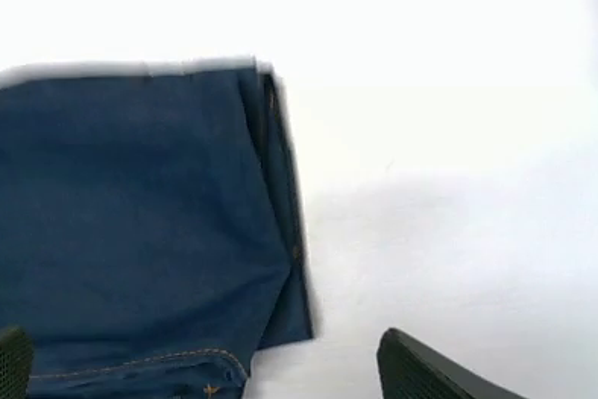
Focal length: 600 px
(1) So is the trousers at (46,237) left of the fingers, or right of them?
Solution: Left, I think.
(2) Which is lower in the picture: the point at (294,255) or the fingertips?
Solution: In the picture, the fingertips appear lower than the point at (294,255).
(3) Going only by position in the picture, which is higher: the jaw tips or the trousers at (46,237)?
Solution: In the picture, the trousers at (46,237) appears higher than the jaw tips.
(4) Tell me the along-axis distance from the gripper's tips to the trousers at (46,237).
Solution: 18.3cm along the approach axis.
